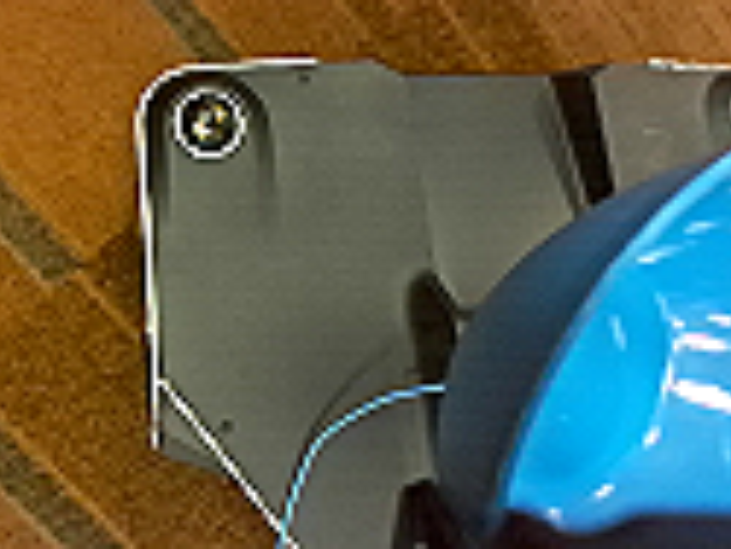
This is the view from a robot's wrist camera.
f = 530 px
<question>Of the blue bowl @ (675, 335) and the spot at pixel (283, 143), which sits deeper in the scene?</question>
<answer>The farther one is the spot at pixel (283, 143).</answer>
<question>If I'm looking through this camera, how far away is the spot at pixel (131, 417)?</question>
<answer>The camera is 65.5 centimetres from the spot at pixel (131, 417).</answer>
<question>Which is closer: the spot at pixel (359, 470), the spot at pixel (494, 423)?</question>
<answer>The spot at pixel (494, 423), it seems.</answer>
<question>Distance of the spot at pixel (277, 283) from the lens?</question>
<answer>42.4 centimetres from the camera.</answer>
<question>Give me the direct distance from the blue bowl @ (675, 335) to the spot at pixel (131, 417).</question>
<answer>Looks like 64.0 centimetres.</answer>
